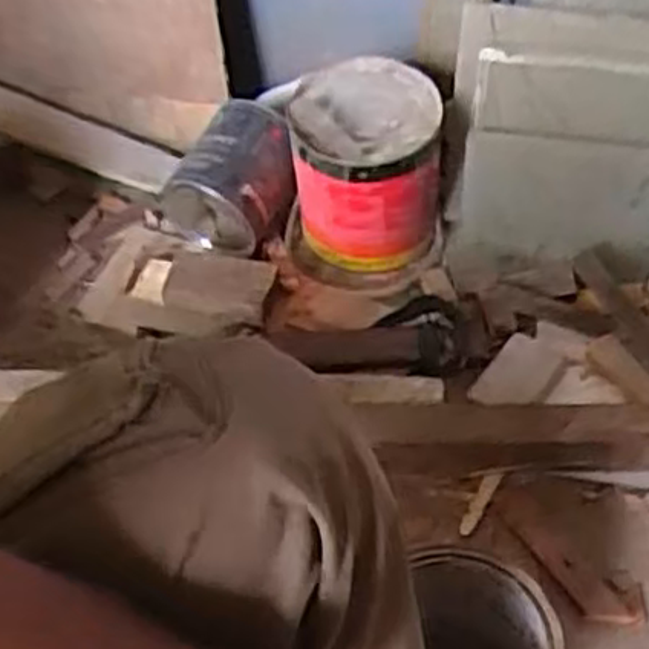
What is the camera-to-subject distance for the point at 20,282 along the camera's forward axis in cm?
106.8

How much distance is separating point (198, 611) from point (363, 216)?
0.706 metres

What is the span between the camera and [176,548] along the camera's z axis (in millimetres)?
324

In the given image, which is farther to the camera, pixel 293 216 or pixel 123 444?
pixel 293 216

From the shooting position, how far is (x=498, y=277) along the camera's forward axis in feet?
3.385

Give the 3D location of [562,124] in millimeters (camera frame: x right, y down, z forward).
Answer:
(238, -197, 1000)

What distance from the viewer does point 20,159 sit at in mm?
1130

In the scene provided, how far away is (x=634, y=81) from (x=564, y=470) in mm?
399

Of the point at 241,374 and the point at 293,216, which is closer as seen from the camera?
the point at 241,374

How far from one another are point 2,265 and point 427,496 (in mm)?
502

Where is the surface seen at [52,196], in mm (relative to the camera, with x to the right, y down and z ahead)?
(-291, -134, 1144)

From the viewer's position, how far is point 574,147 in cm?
100.5

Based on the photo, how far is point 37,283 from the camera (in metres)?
1.074

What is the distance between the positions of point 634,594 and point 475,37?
559mm

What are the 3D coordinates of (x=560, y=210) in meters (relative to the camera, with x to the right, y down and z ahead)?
(0.246, -0.117, 1.030)

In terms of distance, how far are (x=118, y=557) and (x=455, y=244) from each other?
2.643 feet

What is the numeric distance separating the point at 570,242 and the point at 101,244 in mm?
494

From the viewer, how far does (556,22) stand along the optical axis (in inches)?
38.92

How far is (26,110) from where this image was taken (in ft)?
3.746

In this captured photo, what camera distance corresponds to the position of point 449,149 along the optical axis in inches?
41.54
